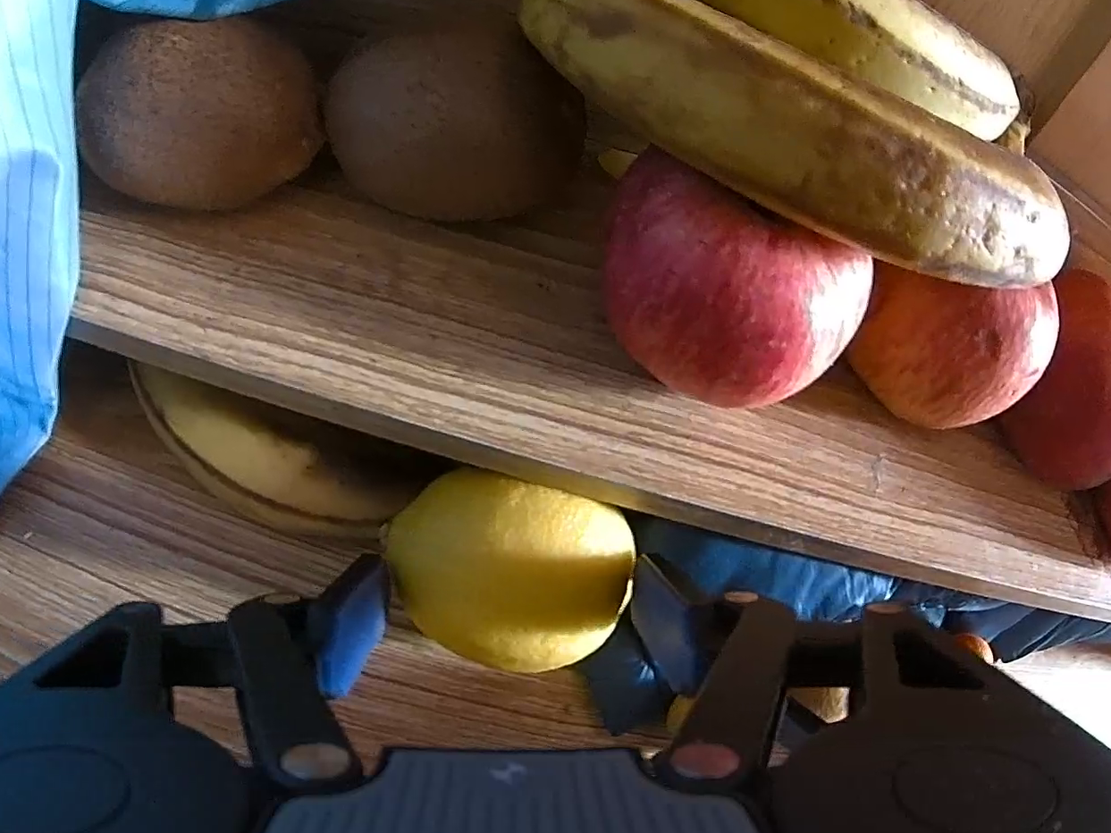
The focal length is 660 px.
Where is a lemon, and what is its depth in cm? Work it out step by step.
Location: (511, 572)
Endpoints: (482, 662), (528, 483)
Size in the image = √((528 − 482)² + (662 − 483)²) = 185 px
True size ≈ 4.3 cm
Distance from the camera = focal length × true size ÷ size in the image = 660 × 4.3 ÷ 185 = 15.3 cm
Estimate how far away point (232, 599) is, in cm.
17.4
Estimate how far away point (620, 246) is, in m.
0.129
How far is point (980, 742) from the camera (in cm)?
5.3
